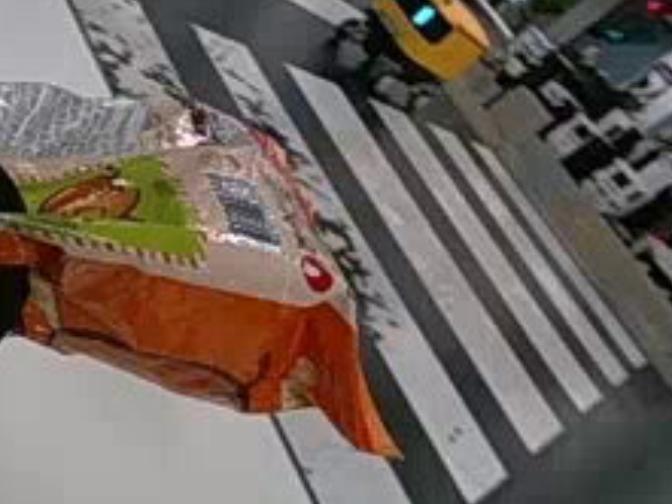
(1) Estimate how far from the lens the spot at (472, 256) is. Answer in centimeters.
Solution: 395.3 cm
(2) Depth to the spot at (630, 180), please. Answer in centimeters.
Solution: 883.4 cm
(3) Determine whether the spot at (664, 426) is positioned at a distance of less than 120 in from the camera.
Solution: nope
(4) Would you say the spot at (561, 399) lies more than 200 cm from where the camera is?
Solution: yep
